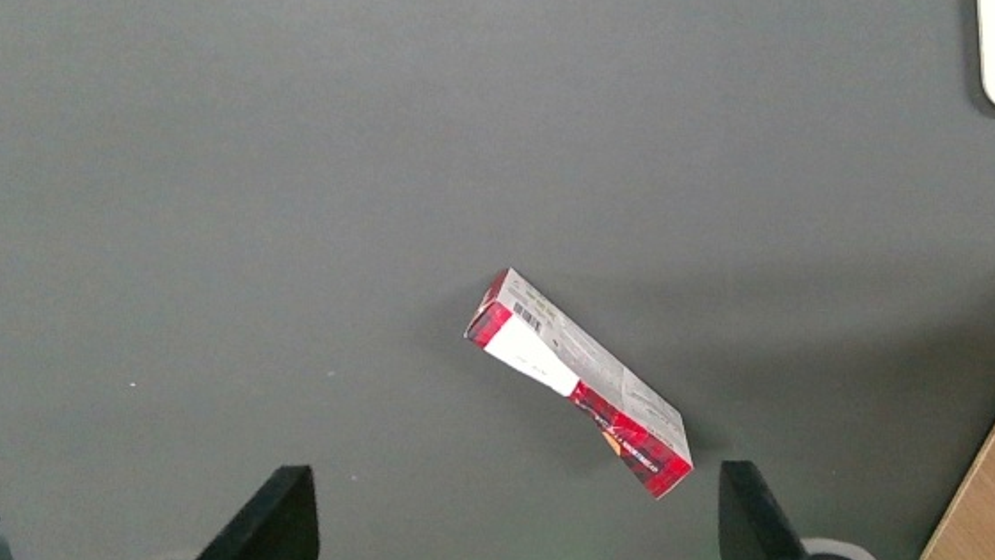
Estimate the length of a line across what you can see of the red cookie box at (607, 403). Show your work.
True size ≈ 21.6 cm
Endpoints: (483, 298), (688, 471)
Size in pixels = √((688 - 483)² + (471 - 298)²) = 268 px
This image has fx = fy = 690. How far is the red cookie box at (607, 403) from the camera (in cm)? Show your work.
Depth = focal length · true size / size in pixels = 690 · 21.6 / 268 = 55.6 cm
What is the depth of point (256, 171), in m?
0.610
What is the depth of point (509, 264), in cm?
62.0
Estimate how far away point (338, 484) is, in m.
0.689
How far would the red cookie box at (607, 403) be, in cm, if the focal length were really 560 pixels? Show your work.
Depth = focal length · true size / size in pixels = 560 · 21.6 / 268 = 45.1 cm
